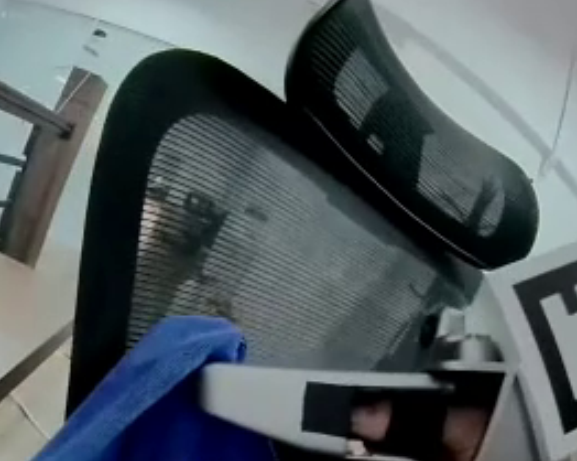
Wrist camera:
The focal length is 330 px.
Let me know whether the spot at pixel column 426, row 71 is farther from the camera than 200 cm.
No.
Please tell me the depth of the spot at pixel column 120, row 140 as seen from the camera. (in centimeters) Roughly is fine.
19 cm.
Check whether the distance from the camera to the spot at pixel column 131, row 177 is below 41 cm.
Yes.
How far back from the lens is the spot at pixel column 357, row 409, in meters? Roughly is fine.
0.11 m.
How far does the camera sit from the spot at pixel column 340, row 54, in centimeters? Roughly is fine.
26 cm.
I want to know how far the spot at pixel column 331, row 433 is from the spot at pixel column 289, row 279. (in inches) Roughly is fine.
7 in.
